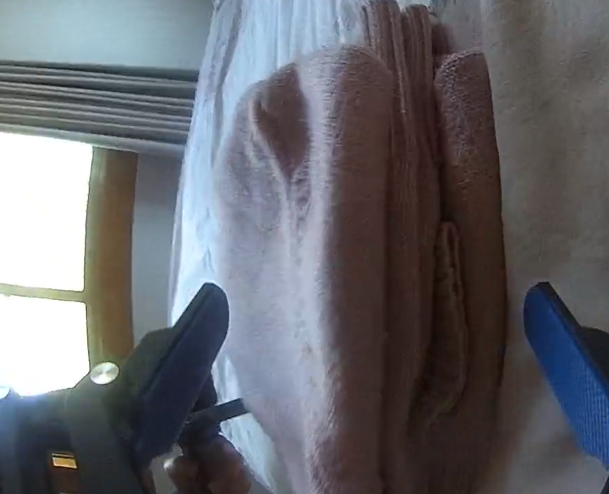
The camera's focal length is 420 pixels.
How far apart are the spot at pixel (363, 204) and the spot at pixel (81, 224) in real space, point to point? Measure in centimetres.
approx. 177.5 cm

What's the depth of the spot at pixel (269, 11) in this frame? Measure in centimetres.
approx. 42.3 cm

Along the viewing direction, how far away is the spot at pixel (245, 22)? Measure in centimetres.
approx. 59.2 cm

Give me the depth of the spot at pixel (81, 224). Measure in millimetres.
approx. 1612 mm

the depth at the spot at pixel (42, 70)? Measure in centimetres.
approx. 134.2 cm

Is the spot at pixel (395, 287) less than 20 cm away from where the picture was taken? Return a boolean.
true

